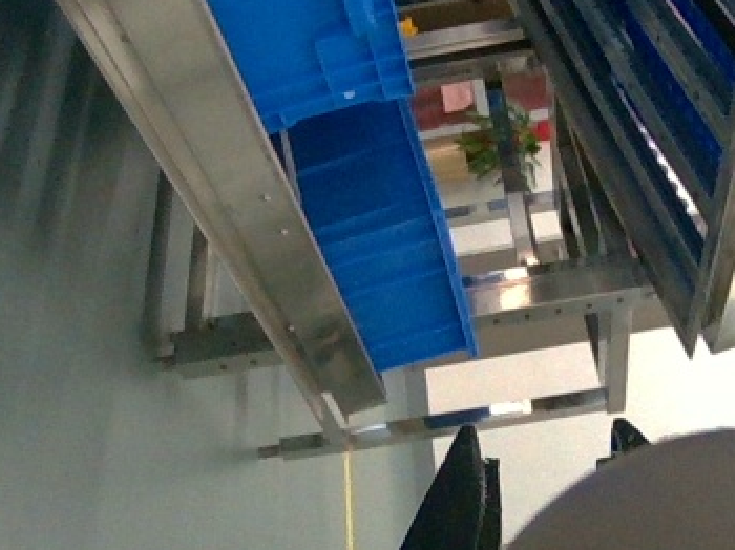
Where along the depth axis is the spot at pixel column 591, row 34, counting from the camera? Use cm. That's 151.9 cm.
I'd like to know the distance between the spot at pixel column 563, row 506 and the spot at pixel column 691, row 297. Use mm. Around 1223 mm.
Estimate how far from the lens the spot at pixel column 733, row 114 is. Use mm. Around 835 mm.
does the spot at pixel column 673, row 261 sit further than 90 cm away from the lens Yes.
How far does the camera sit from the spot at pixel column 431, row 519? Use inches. The spot at pixel column 431, row 519 sits about 3.7 in away.
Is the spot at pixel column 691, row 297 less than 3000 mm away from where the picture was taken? Yes.
